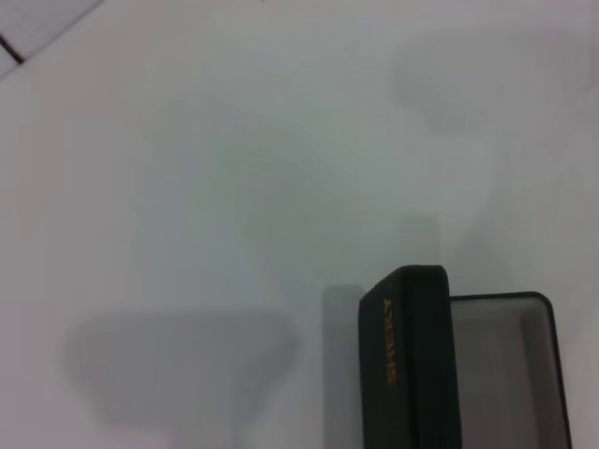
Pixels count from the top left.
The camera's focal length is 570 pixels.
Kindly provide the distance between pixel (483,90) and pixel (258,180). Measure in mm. 129 millimetres
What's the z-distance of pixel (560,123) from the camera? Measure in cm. 29.8 centimetres
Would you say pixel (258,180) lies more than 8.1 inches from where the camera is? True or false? True
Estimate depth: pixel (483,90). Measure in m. 0.307 metres
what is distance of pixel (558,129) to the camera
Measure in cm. 29.7 centimetres
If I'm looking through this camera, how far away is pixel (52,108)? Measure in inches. 13.1 inches
